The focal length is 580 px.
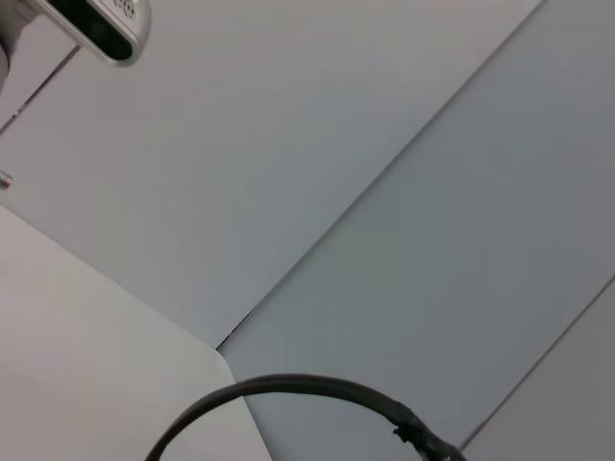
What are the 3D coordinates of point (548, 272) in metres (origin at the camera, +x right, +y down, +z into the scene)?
(0.234, 0.041, 0.587)

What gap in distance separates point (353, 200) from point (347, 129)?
107 mm

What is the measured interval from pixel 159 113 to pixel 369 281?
33.4 cm

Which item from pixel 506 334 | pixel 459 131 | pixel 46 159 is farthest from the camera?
pixel 459 131

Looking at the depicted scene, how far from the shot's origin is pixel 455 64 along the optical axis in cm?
81.7

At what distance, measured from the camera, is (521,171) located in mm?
680

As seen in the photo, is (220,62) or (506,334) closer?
(506,334)

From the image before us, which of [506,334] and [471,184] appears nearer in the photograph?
[506,334]

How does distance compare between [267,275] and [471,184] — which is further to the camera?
[267,275]

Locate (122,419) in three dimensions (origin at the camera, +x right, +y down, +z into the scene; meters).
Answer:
(-0.160, 0.157, 0.492)

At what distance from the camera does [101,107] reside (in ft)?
2.241

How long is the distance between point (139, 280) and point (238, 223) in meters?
0.152

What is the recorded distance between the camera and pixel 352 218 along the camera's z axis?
84.0 centimetres

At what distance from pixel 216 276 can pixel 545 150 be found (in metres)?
0.457

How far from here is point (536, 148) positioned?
68.1 centimetres

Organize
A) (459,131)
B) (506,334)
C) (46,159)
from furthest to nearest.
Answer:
1. (459,131)
2. (46,159)
3. (506,334)

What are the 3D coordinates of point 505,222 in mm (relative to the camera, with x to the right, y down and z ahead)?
(215, -11, 655)

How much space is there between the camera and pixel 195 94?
71.4 centimetres

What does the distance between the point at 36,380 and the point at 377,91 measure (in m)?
0.552

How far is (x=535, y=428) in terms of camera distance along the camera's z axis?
51.1 centimetres

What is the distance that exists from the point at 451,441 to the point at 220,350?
41.9 centimetres

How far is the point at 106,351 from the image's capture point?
0.576m

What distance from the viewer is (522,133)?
70.8 cm
